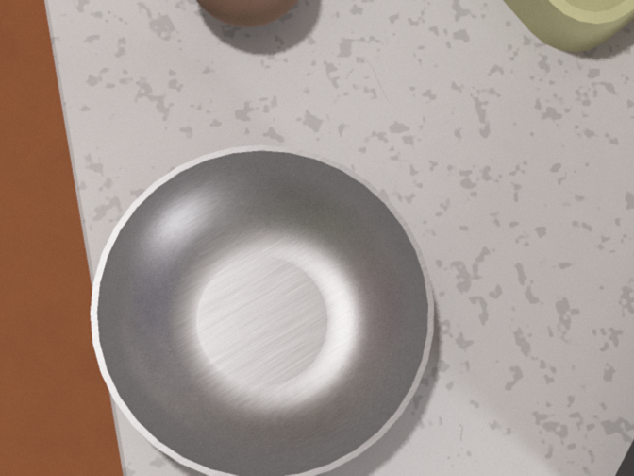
[request] Tell me how far into the scene the bowl seen at (262, 314) sits, measured from the camera. Answer in a sentence.
[reply] The camera is separated from the bowl seen at (262, 314) by 24 inches.
[request] Tell me how far into the scene the spot at pixel (216, 331) sits, measured from the camera. Answer in a sentence.
[reply] The camera is separated from the spot at pixel (216, 331) by 23 inches.
[request] Tell me how far into the scene the spot at pixel (243, 288) sits, measured from the camera. Answer in a sentence.
[reply] The camera is separated from the spot at pixel (243, 288) by 24 inches.
[request] Tell me how far into the scene the spot at pixel (282, 407) sits, measured from the camera. Answer in a sentence.
[reply] The camera is separated from the spot at pixel (282, 407) by 23 inches.
